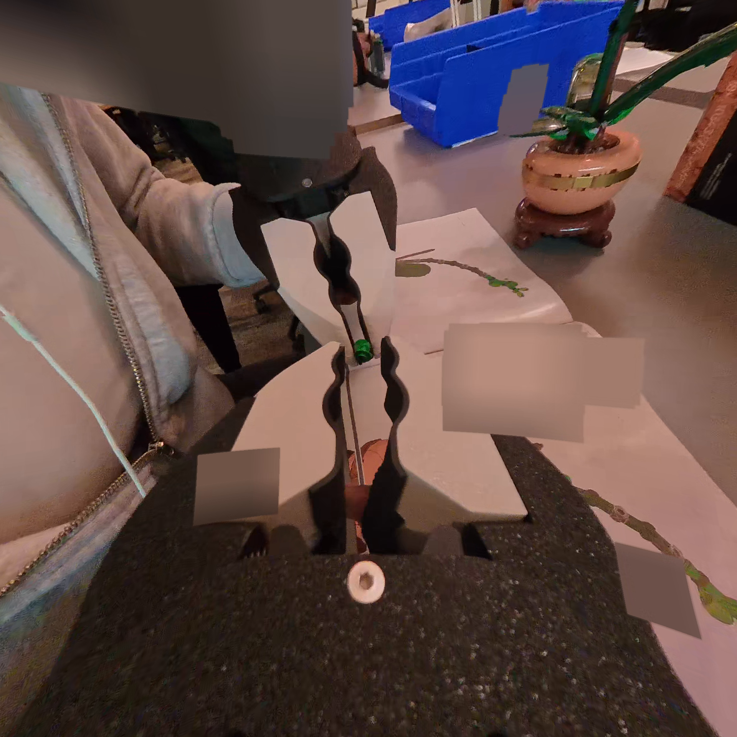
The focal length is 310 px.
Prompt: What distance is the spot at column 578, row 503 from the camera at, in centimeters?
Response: 6.5 centimeters

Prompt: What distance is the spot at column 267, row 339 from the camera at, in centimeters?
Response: 133.9 centimeters

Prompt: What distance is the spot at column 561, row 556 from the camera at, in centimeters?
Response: 5.6 centimeters

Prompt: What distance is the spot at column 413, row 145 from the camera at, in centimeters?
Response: 52.1 centimeters

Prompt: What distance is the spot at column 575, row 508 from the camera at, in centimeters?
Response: 6.4 centimeters

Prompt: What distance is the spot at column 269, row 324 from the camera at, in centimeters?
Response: 140.2 centimeters

